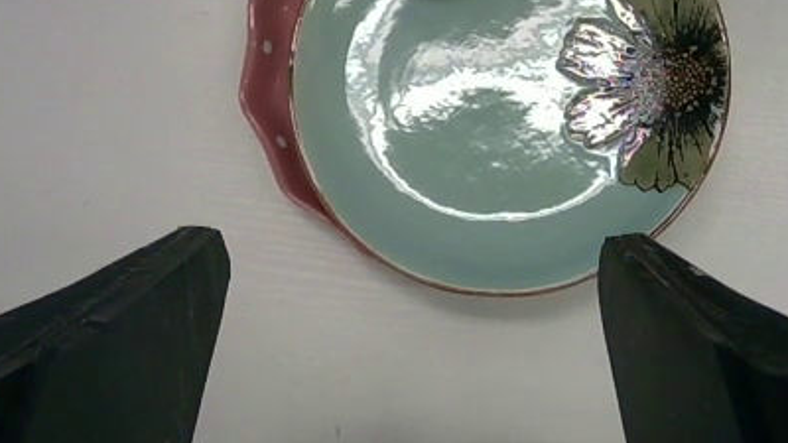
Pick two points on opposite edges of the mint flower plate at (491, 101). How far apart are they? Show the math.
True size: about 21.9 cm
Opposite edges: (241, 90), (727, 90)
Size in the image = 727 - 241 = 486 px
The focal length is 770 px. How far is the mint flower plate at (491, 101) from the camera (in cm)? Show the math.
Distance = focal length * true size / size in the image = 770 * 21.9 / 486 = 34.7 cm
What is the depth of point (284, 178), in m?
0.358
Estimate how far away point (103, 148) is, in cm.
38.5
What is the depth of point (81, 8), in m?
0.387
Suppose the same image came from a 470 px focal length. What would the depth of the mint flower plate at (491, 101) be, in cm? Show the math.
Distance = focal length * true size / size in the image = 470 * 21.9 / 486 = 21.2 cm
